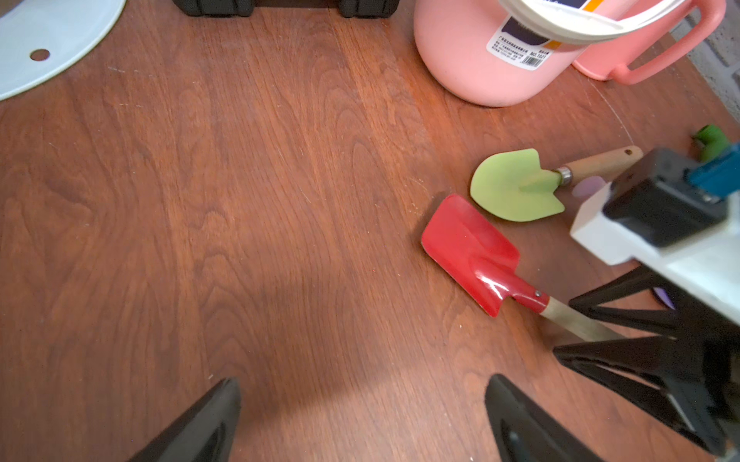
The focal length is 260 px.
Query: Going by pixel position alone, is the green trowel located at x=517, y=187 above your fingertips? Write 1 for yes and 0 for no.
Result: 1
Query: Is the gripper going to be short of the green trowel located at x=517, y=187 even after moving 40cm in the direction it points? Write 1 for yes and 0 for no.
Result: 0
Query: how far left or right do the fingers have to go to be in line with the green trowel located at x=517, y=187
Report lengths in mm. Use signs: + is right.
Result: +156
